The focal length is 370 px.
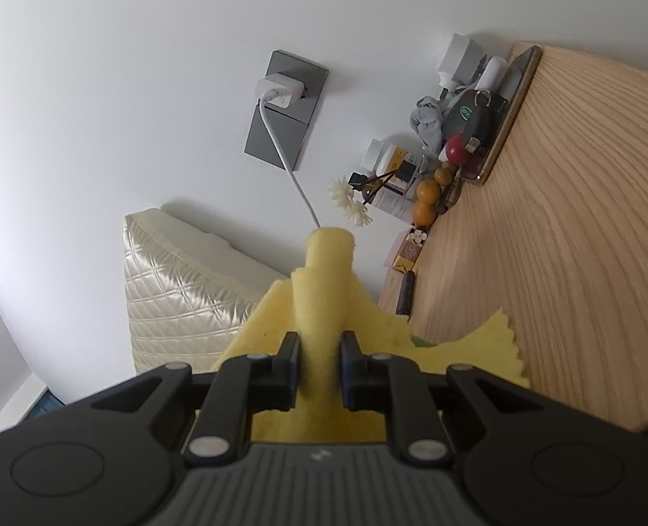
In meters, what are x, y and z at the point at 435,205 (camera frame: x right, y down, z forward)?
(0.114, -0.058, 0.365)

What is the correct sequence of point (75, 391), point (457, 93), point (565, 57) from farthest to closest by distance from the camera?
point (75, 391), point (457, 93), point (565, 57)

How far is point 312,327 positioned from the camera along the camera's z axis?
122 mm

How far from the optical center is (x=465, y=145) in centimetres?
27.8

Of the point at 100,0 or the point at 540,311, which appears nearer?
the point at 540,311

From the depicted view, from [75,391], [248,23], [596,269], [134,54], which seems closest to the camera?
[596,269]

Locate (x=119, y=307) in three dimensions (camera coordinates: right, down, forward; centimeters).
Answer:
(-56.1, 12.7, 90.7)

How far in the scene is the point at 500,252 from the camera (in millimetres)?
182

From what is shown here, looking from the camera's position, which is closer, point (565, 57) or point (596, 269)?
point (596, 269)

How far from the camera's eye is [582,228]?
0.113 m

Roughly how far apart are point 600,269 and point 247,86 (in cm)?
48.0

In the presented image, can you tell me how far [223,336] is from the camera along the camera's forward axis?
58.4 cm

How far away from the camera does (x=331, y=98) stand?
44.0cm

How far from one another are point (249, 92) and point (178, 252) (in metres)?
0.278

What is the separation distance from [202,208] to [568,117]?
56.9 cm

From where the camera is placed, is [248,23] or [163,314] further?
[163,314]

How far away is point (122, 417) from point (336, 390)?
65 millimetres

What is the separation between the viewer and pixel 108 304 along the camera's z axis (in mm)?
919

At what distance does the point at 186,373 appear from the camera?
8.2cm

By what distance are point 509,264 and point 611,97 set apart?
9.5 centimetres

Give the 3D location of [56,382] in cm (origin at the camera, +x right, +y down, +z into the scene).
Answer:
(-176.0, 81.1, 189.7)

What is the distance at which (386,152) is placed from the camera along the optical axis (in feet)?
1.411

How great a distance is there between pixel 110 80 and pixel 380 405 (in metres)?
0.667
